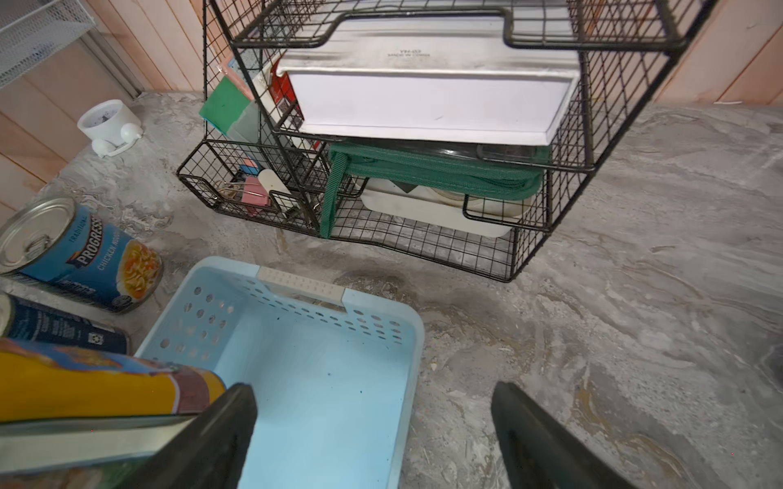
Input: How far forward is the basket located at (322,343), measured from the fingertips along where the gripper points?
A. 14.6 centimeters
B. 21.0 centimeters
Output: A.
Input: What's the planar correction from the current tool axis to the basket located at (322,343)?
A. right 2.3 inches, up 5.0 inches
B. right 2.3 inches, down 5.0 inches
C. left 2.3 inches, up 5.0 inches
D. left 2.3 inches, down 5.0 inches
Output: D.
